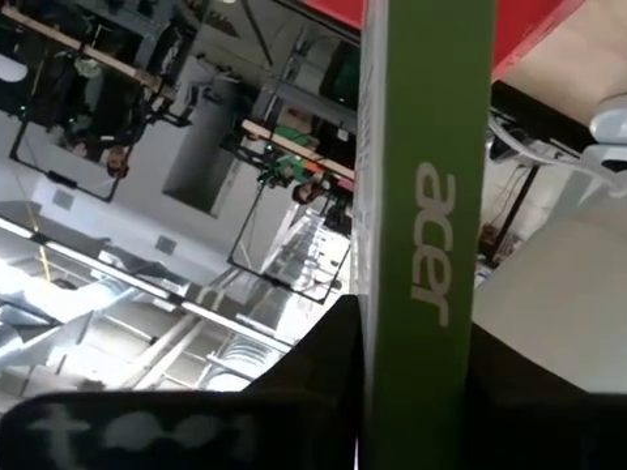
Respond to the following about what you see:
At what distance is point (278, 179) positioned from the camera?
3.312 metres

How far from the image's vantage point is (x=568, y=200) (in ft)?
0.927

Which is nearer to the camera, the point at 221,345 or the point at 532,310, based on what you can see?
the point at 532,310

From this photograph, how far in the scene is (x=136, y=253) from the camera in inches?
154.45

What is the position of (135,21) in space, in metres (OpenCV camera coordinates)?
(-1.204, -1.453, 2.988)

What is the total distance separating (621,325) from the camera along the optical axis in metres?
0.207

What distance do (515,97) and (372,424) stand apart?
0.305m

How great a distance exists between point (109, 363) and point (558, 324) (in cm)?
365.1

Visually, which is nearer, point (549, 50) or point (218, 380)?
point (549, 50)

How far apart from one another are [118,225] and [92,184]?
399 millimetres

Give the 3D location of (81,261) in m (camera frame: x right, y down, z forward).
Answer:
(-1.857, 0.217, 3.567)

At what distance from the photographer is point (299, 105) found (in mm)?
2783

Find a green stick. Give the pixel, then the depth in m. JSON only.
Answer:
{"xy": [425, 196], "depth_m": 0.059}

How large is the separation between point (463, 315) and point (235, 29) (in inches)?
162.95

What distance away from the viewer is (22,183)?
12.258 feet

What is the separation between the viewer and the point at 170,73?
335.4 cm

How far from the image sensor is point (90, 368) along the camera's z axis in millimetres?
3219
